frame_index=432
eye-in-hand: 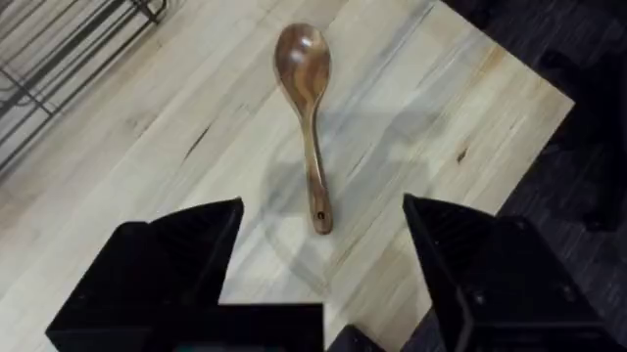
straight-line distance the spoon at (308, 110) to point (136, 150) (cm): 21
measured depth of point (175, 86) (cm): 44
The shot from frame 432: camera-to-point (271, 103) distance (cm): 45
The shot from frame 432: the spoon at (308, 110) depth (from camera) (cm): 43
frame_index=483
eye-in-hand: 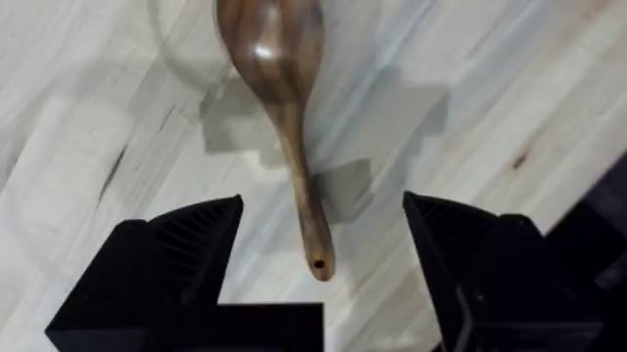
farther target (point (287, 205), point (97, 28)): point (287, 205)
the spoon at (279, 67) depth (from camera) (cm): 23
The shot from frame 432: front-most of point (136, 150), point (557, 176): point (136, 150)
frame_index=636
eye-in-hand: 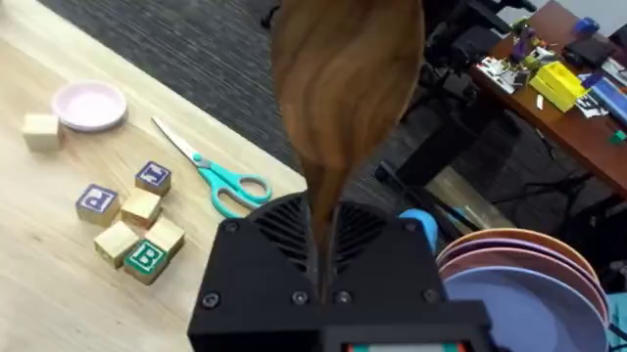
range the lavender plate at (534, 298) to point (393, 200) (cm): 143
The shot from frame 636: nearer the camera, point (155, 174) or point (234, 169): point (155, 174)
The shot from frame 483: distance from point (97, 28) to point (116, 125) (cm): 6
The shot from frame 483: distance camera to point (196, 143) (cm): 27
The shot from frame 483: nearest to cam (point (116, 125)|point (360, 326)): point (116, 125)
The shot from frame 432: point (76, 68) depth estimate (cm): 44
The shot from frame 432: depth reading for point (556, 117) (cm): 46
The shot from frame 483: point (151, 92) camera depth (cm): 25
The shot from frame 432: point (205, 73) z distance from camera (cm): 45
